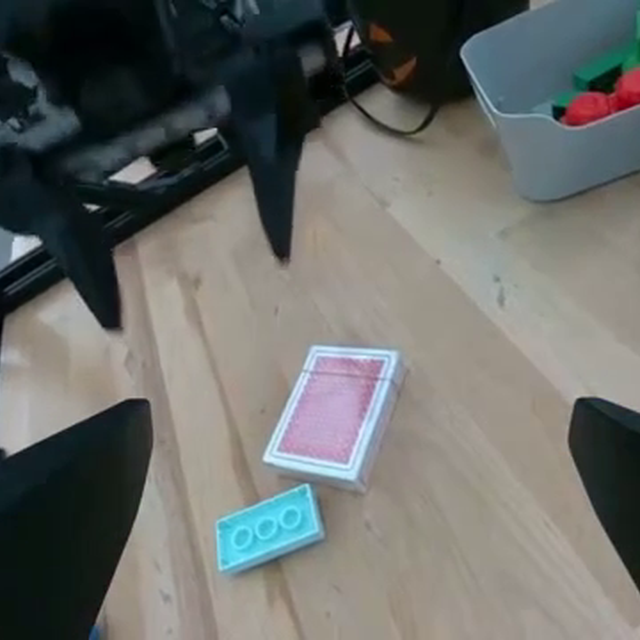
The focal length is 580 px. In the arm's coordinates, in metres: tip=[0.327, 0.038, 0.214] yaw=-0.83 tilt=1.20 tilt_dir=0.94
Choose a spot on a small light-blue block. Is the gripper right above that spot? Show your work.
Small light-blue block: at (269, 527)
Where the gripper would land: below the picture
Offset right in the picture ~ -0.136 m
Offset up in the picture ~ 0.094 m
Picture right, in the arm's axes = (cos(yaw), sin(yaw)) = (cos(-0.83), sin(-0.83)) = (0.675, -0.738)
Picture up, in the arm's axes = (-sin(yaw), cos(yaw)) = (0.738, 0.675)
Move = offset right * picture right + offset up * picture up = -0.136 * (0.675, -0.738) + 0.094 * (0.738, 0.675) = (-0.022, 0.164) m
Target = tip + move = (0.327, 0.038) + (-0.022, 0.164) = (0.305, 0.202) m
Distance to move = sqrt((-0.022)**2 + 0.164**2) = 0.165 m
Lined up (within 0.02 m)? 0.165 >= 0.02, so no
